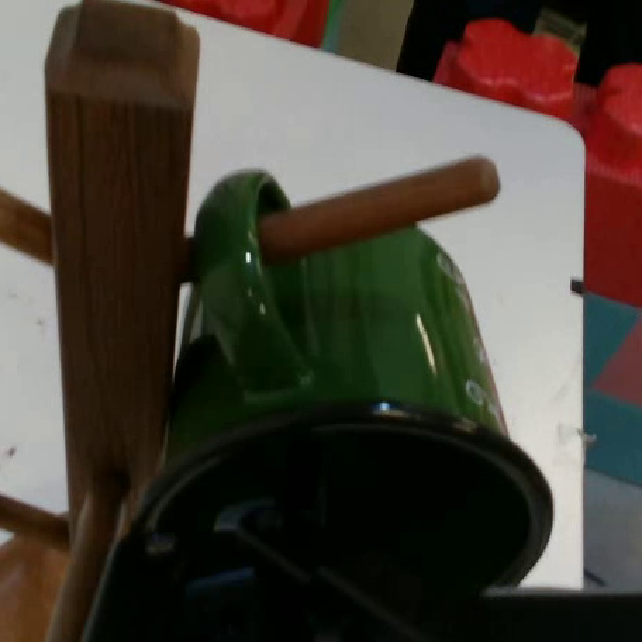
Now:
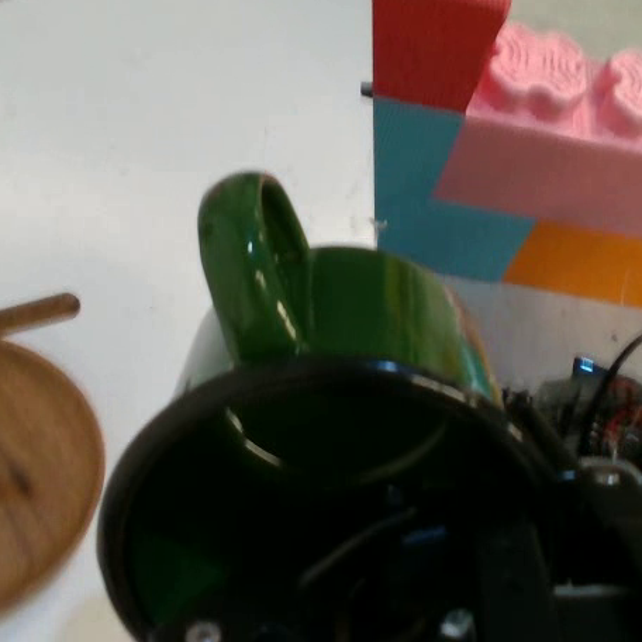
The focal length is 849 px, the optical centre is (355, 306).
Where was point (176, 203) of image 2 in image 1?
hidden
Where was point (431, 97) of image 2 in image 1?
[609, 290]
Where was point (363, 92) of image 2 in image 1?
[574, 288]
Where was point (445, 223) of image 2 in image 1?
[600, 417]
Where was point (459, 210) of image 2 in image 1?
[618, 406]
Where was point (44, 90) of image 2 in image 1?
hidden
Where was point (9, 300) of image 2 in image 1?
hidden
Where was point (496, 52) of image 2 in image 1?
out of view
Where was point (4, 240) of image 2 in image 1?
hidden
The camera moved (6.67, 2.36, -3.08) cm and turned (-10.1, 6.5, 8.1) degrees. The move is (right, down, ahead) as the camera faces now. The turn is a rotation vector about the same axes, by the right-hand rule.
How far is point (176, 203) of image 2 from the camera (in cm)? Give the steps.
Same point in image 1: hidden, so can't triangulate
Estimated depth ≈ 53.4 cm
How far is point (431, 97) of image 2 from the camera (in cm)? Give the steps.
Same point in image 1: (609, 290)
Lens distortion: small
With the camera's turn undone = (609, 290) rotated by (10.1, -6.5, -8.1) degrees = (496, 112)
Parallax in x = 496 - 431 = 65 px
Pixels from centre = 496 - 355 = 141 px
Depth = (focal length × move right - pixels from centre × move ahead) / parallax = (849 × 6.67 - 141 × (-3.08)) / 65 = (5662.83 - (-434.28)) / 65 = 6097.11 / 65 = 93.8 cm
